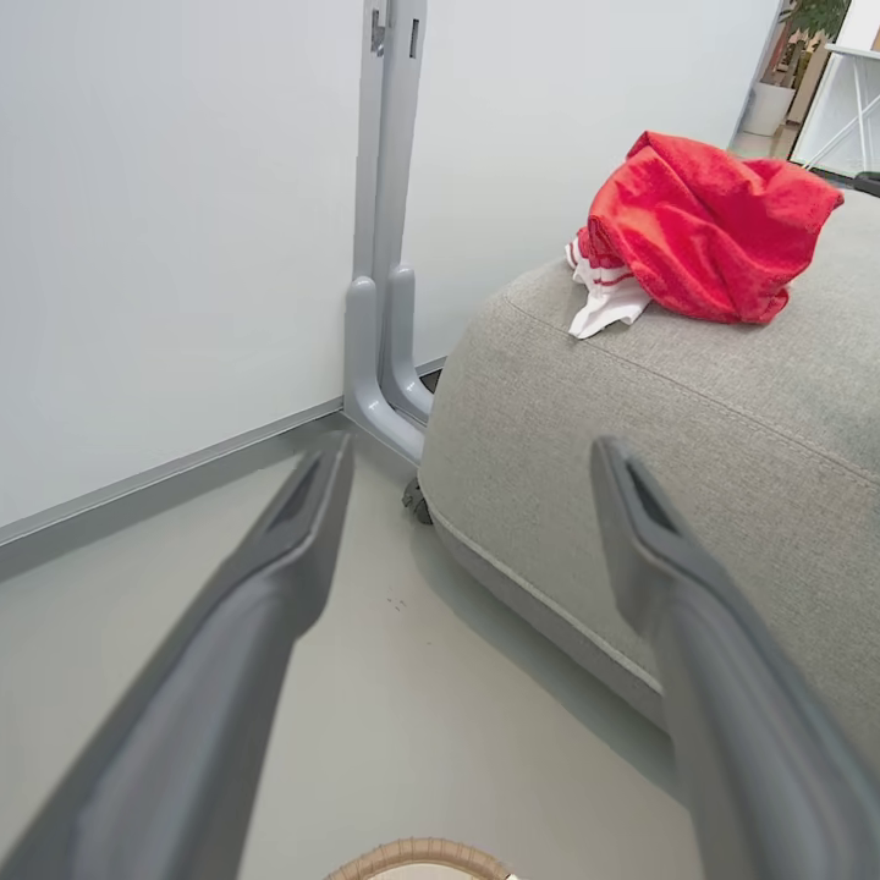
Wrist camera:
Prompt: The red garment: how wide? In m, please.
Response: about 0.144 m

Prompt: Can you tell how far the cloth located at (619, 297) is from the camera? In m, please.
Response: about 0.432 m

